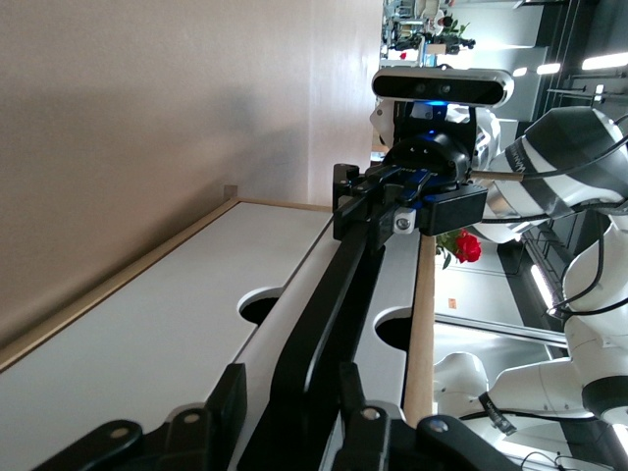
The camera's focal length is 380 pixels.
[request] Say whether the surface at column 348, row 76 is located less than 20 inches from the camera that shot this. Write 1 for yes and 0 for no.
[reply] 0
[request] Is the separation between the surface at column 315, row 411 and the camera under 9 inches? Write 1 for yes and 0 for no.
[reply] 1
[request] Point to any bar.
[reply] column 324, row 324
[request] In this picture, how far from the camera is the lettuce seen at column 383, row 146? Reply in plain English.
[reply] I don't see any lettuce in this image.
